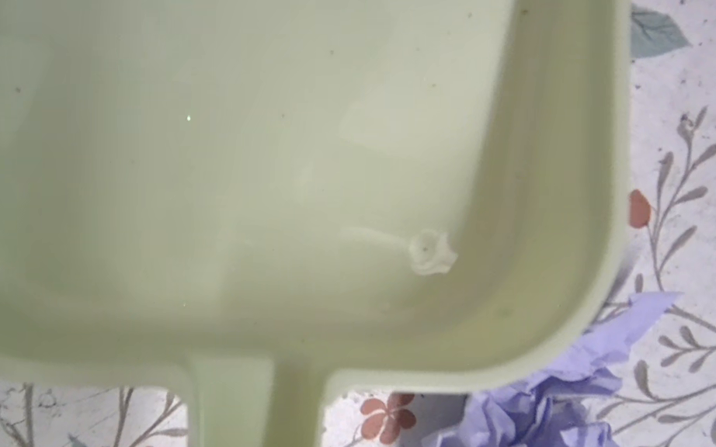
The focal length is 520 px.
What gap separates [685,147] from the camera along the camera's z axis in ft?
0.540

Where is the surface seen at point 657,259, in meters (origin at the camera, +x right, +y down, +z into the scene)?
(0.082, 0.011, 0.171)

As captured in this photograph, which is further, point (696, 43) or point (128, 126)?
point (696, 43)

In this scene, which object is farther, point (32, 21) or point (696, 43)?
point (696, 43)

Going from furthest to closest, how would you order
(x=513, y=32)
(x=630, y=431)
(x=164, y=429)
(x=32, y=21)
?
(x=630, y=431)
(x=164, y=429)
(x=513, y=32)
(x=32, y=21)

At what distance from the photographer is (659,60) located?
15.7cm

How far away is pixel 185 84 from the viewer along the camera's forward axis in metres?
0.099

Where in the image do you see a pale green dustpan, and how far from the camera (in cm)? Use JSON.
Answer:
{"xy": [232, 93], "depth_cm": 10.1}

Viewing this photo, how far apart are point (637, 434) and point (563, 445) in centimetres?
4.6

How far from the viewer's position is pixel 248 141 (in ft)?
0.331

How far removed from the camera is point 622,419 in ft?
0.597

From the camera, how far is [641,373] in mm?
179

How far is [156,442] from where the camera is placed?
5.76 inches

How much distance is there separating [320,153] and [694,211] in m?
0.119

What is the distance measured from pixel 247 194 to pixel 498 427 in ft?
0.319

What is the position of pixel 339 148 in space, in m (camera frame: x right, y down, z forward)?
(-0.005, -0.013, 0.105)

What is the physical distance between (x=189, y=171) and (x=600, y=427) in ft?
0.453

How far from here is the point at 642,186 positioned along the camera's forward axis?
16.5cm
